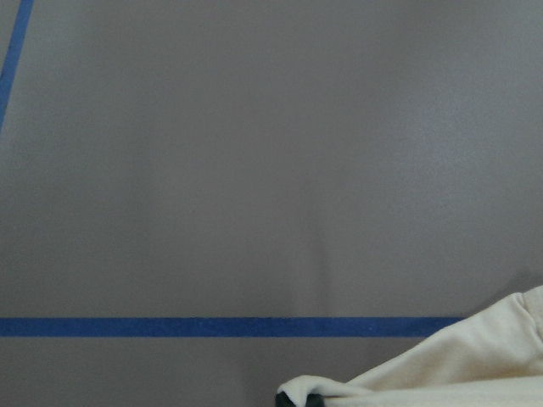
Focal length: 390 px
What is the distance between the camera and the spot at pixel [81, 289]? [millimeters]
220 millimeters.
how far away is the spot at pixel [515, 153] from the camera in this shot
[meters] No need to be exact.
0.24 meters.
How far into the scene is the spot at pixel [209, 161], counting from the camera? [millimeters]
243 millimeters.
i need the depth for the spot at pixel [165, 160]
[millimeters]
244 millimeters.
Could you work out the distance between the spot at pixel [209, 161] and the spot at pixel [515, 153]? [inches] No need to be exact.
7 inches.
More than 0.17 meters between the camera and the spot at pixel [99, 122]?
Yes.
